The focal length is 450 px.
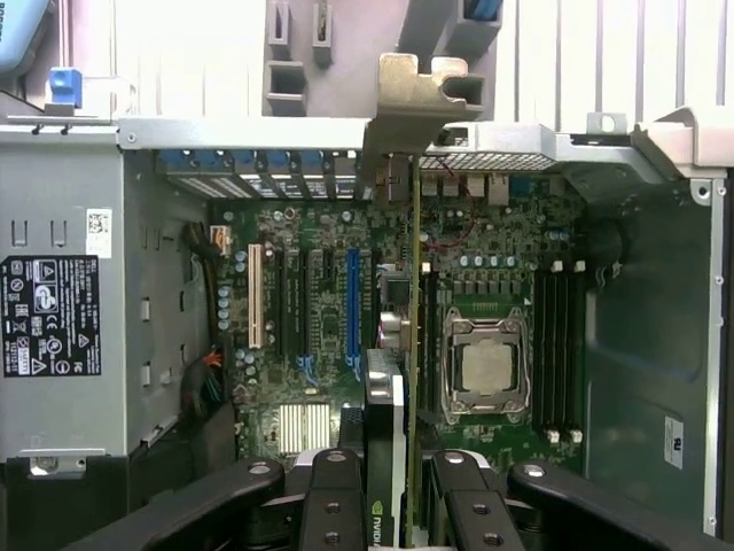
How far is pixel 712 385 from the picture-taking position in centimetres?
25.2

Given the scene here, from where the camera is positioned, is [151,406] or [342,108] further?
[342,108]

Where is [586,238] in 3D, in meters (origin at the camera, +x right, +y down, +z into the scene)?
(0.195, -0.038, 0.396)

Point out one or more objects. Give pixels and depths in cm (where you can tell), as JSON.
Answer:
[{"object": "CPU socket", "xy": [486, 365], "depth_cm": 39.0}, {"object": "gpu", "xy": [396, 346]}]

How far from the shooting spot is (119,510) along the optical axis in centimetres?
24.1

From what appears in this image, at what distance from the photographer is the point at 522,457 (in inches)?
15.82

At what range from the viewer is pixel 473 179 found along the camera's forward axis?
364 millimetres

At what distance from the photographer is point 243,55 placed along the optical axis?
1.320 ft

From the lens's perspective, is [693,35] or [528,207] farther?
[693,35]

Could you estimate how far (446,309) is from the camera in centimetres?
39.4

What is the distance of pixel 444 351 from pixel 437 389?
1.33 inches

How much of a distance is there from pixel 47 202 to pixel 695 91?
0.535 m

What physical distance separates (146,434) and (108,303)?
0.084 metres

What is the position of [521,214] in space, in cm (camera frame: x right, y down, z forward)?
(13.6, -5.9, 39.6)

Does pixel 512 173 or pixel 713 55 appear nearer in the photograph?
pixel 512 173

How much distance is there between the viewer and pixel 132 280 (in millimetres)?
249

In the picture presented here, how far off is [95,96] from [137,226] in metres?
0.078

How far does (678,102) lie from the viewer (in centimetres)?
42.4
